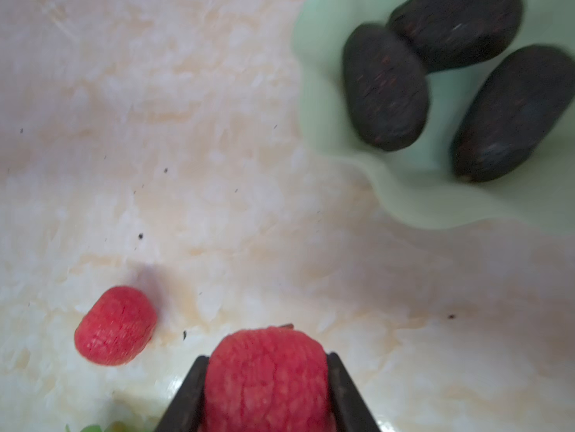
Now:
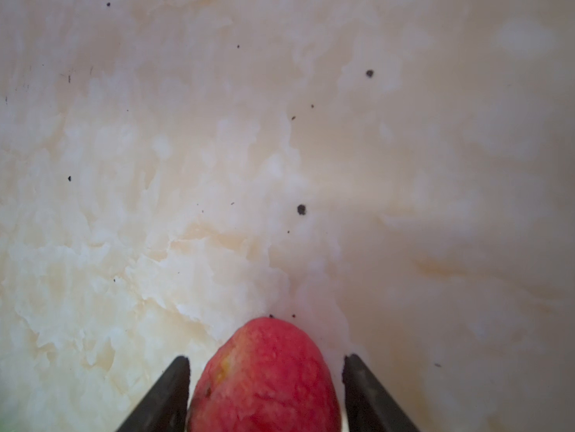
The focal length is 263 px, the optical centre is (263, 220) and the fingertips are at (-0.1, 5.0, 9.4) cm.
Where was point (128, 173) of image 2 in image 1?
[38, 232]
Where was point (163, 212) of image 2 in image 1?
[64, 252]
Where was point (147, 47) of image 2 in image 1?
[50, 157]
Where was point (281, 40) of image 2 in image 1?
[126, 155]
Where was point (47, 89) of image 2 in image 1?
out of view
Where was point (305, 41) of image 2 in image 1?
[137, 156]
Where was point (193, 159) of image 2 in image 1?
[81, 218]
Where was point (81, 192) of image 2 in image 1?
[1, 251]
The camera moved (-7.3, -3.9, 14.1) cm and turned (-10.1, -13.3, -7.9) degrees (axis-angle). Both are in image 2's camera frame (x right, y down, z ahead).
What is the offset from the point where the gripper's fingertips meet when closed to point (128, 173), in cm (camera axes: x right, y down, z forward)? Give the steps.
In image 1: (38, 232)
Lens distortion: small
With the camera's turn undone = (38, 232) rotated by (10.1, 13.3, 7.9) degrees = (128, 164)
Shift in y = 164 - 173 = -9 px, too small to triangulate
Depth by eye ≈ 17.4 cm
Right of the camera ≈ -9.0 cm
Down from the camera ≈ -2.9 cm
Offset = (right, down, depth) - fingertips = (-9.0, -2.9, 17.4) - (-0.1, 5.0, 9.4) = (-8.9, -7.9, 8.0) cm
Between the fingers? no
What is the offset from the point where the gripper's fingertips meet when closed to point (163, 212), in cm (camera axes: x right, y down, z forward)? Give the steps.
In image 1: (64, 252)
Lens distortion: small, but non-square pixels can throw off triangulation
Depth by eye ≈ 16.0 cm
Right of the camera = (x - centre x) * depth / focal length = (163 - 263) * 16.0 / 263 = -6.1 cm
Down from the camera = (y - centre y) * depth / focal length = (212 - 220) * 16.0 / 263 = -0.5 cm
Offset = (right, down, depth) - fingertips = (-6.1, -0.5, 16.0) - (-0.1, 5.0, 9.4) = (-6.0, -5.5, 6.6) cm
Between the fingers? no
